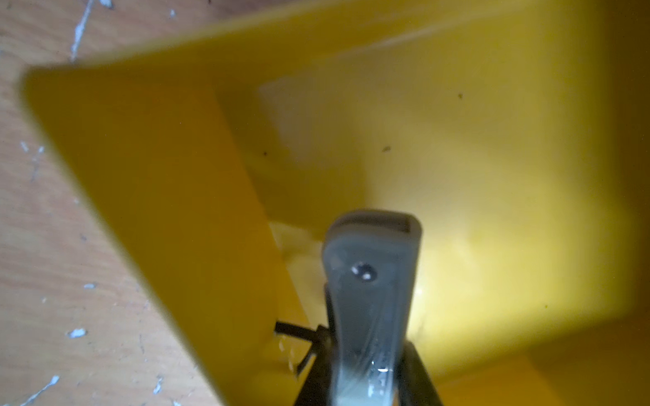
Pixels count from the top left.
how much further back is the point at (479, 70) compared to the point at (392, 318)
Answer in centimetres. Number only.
2.9
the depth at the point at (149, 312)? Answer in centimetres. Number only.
14.1
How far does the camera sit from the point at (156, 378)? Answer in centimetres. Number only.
15.4
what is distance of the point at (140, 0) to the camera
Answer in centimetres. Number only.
9.8
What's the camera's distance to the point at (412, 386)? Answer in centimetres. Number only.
7.4
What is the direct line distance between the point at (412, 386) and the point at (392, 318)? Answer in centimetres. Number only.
1.8
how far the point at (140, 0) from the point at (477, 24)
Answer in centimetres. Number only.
11.8
